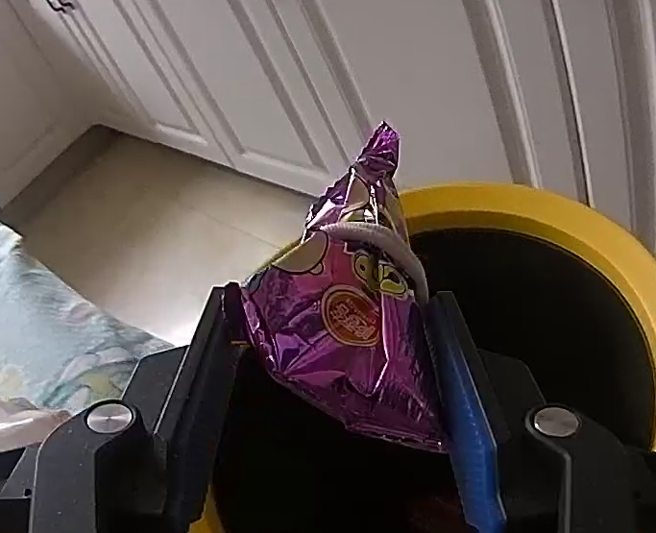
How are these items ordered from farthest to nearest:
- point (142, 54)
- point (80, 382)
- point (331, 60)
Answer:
point (142, 54) → point (331, 60) → point (80, 382)

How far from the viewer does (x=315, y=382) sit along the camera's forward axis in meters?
0.112

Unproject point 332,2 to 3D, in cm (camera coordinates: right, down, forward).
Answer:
(0.5, -30.9, 64.5)

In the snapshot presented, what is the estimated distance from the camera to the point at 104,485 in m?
0.071

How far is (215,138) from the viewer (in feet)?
3.990

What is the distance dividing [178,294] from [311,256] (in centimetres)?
118.3

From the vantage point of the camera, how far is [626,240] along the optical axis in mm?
274

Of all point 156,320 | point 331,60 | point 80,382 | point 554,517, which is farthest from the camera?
point 156,320

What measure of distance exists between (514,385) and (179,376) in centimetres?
5.5

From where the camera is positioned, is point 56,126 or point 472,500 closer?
point 472,500

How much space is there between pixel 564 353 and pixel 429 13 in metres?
0.381

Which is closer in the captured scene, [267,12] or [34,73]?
[267,12]

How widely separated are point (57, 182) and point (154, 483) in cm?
192.6

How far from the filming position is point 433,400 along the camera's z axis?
10.8cm

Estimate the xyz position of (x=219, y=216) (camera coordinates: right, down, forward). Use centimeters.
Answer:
(-25.3, -11.3, 135.9)

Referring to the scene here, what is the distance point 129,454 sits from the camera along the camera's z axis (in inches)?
3.13

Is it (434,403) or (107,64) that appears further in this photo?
(107,64)

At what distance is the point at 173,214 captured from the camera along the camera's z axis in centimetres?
144.0

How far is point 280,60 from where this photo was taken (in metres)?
0.817

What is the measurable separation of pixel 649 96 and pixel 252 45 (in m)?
0.583

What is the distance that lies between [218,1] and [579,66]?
54.8 centimetres

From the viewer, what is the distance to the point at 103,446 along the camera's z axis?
76 mm

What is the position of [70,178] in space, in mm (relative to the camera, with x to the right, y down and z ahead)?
(-852, -268, 1804)
